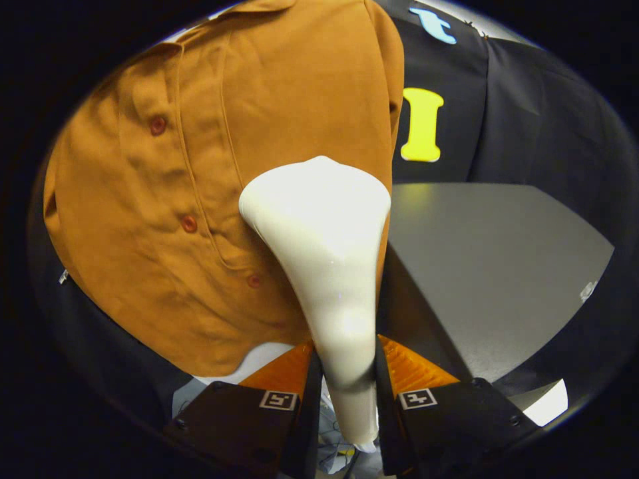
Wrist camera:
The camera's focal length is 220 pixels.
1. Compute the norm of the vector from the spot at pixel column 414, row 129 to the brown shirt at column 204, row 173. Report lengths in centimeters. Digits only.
68.0
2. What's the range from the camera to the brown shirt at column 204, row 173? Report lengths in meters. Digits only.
0.122
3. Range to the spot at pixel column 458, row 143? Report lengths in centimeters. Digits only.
62.2
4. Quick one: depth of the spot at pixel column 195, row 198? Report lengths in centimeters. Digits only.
12.7
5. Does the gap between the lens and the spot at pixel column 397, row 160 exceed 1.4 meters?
No
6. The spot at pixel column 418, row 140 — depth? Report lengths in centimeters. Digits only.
59.4
